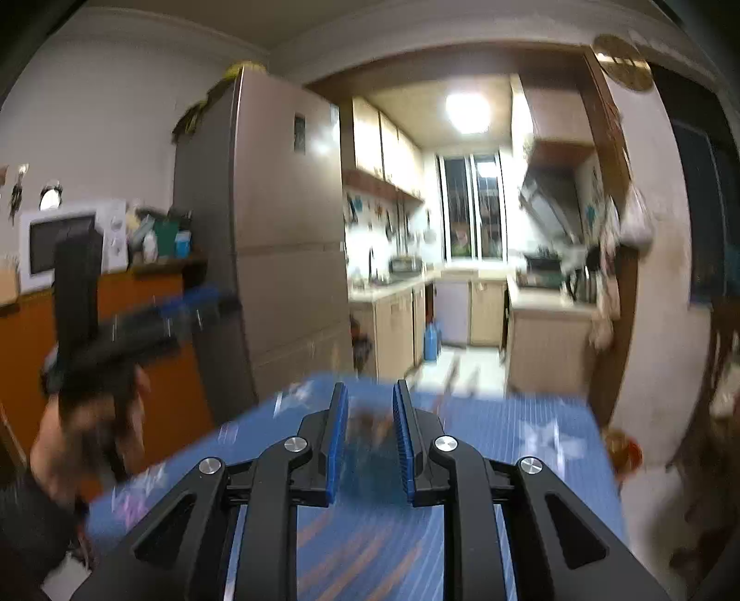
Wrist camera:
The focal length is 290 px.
- the depth at the spot at column 444, row 194?
- 3.19 m
- Estimate the distance from the camera to the spot at column 386, row 219.
- 3.11 m
- Report the depth value at the spot at column 462, row 385.
- 2.15 m
- How far into the scene is the spot at column 421, row 364, counting from the camera?
- 2.63 m
- Give me the range from the camera to the spot at column 529, row 115.
- 1.05 m
- Judge whether the spot at column 340, row 231 lies more than 0.63 m away from the camera. (Y/N)
- Y
